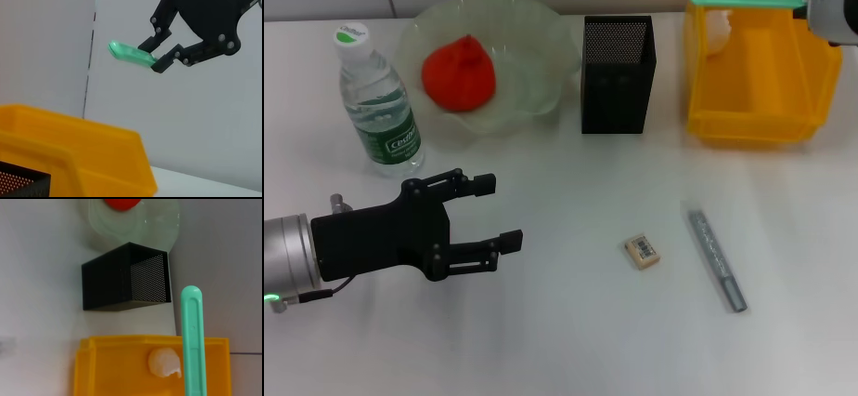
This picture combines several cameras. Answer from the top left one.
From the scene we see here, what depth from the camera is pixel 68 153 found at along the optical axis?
0.415 metres

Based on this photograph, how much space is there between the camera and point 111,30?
86.4 centimetres

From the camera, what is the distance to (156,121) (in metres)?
0.861

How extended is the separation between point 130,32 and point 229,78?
196 mm

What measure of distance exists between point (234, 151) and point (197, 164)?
7.3 centimetres

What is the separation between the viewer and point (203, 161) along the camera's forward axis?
845 millimetres

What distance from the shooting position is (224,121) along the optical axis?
0.827 meters

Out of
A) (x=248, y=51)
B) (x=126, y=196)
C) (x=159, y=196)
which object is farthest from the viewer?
(x=248, y=51)

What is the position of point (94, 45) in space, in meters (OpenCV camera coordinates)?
(-0.068, -0.098, 0.876)

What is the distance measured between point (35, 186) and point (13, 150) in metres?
0.107

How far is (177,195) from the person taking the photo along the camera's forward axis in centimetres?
70.9

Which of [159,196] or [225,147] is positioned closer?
[159,196]

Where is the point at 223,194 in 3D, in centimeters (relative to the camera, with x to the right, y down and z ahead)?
(14.9, 15.5, 74.3)

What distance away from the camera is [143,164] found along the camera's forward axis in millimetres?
530

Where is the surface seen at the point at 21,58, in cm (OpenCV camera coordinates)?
(-16.0, -5.7, 68.0)

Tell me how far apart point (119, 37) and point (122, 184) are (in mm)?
388

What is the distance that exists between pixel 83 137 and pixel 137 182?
0.287 feet

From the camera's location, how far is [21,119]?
599 millimetres

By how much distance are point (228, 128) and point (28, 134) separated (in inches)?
15.11

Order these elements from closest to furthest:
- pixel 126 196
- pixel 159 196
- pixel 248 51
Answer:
pixel 126 196, pixel 159 196, pixel 248 51

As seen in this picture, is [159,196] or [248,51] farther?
[248,51]

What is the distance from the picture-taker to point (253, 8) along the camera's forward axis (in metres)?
0.793

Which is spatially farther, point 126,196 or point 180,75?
point 180,75
